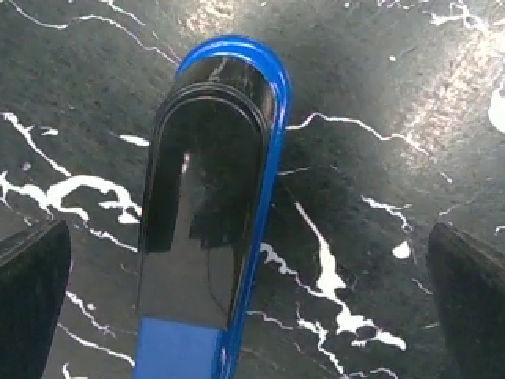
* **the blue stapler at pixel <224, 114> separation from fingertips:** 3 centimetres
